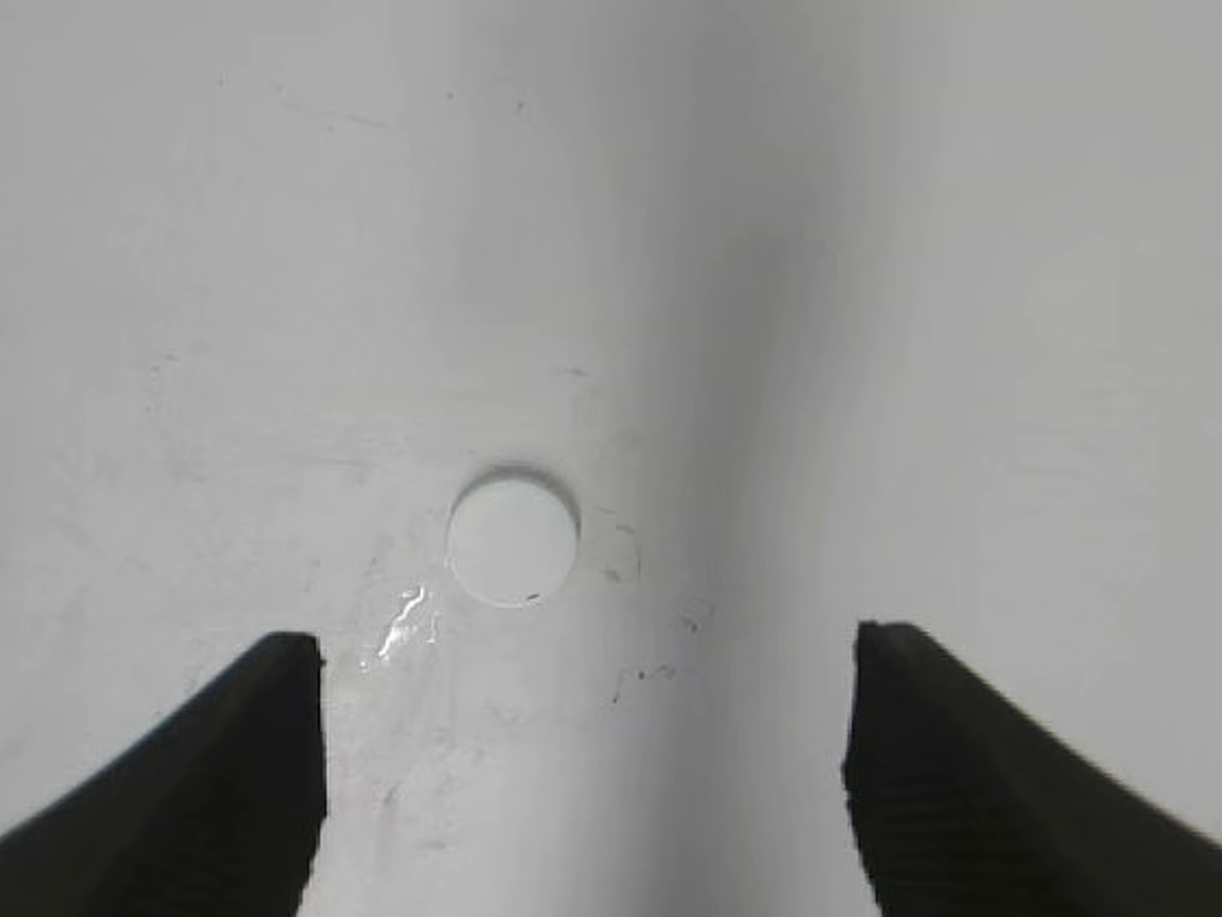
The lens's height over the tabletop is 31.2 centimetres.
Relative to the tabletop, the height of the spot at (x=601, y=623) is 0.0 centimetres.
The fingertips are 19.6 centimetres off the tabletop.
